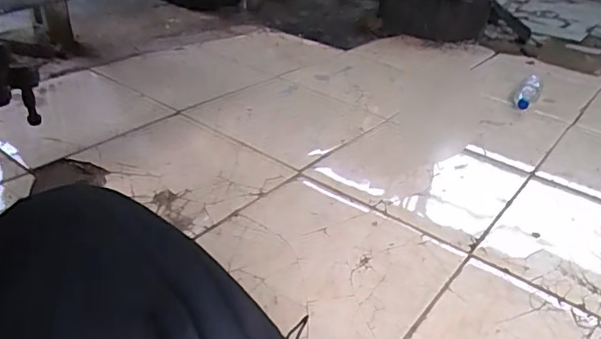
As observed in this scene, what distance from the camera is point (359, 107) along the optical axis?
144.1 centimetres

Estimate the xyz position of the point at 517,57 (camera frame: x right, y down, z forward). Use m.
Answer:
(0.785, -0.406, 1.871)

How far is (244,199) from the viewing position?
103.5 cm

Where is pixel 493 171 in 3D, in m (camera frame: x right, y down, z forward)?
(0.451, 0.006, 1.216)

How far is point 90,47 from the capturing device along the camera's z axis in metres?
1.56

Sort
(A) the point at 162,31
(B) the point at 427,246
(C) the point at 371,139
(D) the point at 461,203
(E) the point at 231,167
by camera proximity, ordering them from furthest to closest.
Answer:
(A) the point at 162,31, (C) the point at 371,139, (E) the point at 231,167, (D) the point at 461,203, (B) the point at 427,246

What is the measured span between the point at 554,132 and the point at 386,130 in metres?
0.45

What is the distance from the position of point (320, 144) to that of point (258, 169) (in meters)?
0.25

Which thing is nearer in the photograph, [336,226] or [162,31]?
[336,226]

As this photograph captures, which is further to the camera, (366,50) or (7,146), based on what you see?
(366,50)

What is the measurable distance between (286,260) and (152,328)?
0.62 m

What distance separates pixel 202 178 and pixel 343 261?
0.34 meters

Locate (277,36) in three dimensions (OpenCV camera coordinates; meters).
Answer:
(-0.071, -0.409, 1.600)

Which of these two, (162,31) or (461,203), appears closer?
(461,203)

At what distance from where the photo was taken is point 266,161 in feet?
4.05

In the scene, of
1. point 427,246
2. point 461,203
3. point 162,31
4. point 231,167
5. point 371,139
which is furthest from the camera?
point 162,31

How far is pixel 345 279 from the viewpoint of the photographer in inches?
34.68

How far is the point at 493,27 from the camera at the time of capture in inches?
85.01

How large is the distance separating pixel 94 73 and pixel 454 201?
941 mm

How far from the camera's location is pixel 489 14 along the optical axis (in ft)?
6.95

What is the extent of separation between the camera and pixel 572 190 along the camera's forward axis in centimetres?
119.1

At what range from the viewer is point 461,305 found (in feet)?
2.78

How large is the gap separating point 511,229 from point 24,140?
1.04 metres
